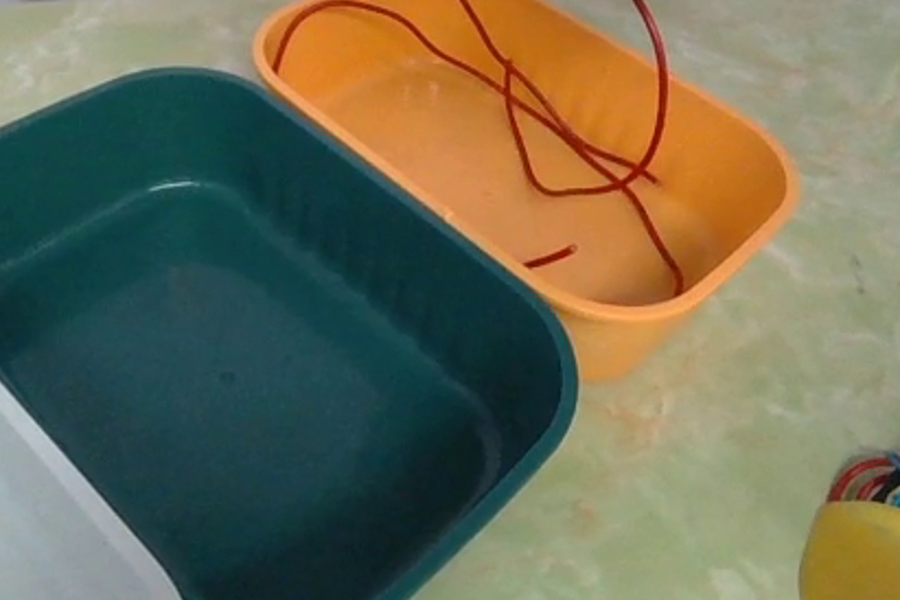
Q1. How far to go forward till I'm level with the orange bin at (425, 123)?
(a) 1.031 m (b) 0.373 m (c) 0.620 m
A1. (b)

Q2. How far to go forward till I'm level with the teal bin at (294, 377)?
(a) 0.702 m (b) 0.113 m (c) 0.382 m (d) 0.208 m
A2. (d)

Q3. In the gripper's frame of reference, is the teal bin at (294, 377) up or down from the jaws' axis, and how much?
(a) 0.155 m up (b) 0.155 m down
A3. (b)

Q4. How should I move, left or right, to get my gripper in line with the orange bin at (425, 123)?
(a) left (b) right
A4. (b)

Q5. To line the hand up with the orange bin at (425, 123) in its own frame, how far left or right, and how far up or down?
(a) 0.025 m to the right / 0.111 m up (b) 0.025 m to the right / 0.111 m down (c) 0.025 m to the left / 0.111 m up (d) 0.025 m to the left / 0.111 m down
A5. (b)

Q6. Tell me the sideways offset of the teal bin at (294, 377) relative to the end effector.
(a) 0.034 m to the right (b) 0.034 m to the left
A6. (b)

